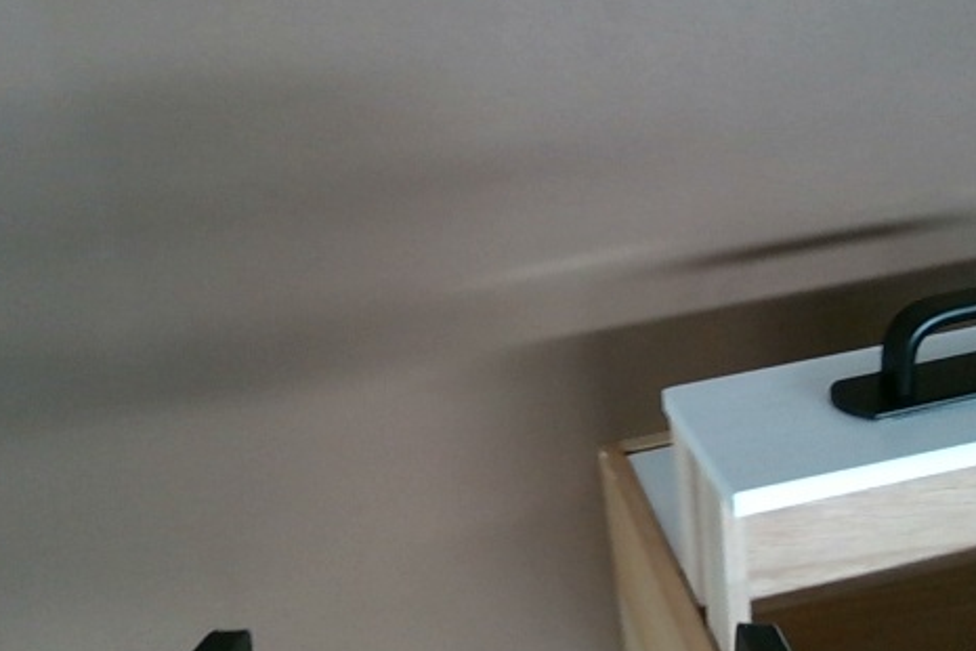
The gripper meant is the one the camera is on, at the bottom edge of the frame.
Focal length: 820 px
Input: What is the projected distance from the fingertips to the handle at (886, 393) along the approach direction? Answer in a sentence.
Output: Projected onto the approach axis, the distance from the fingertips to the handle at (886, 393) comes to 13.1cm.
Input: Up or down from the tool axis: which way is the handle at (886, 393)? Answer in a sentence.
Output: For pointing at the handle at (886, 393), the required vertical shift in the gripper's frame is up.
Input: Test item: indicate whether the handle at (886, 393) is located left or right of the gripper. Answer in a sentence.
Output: With respect to the fingers, the handle at (886, 393) is located on the right.
